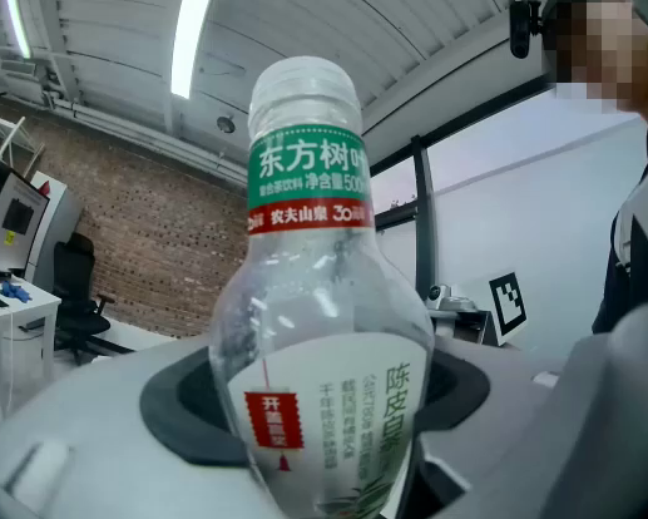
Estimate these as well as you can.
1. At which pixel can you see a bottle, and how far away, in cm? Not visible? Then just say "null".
x=321, y=334, 4 centimeters
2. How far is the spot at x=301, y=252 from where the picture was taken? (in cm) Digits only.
5
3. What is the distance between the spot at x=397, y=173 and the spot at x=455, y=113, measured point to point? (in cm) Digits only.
73
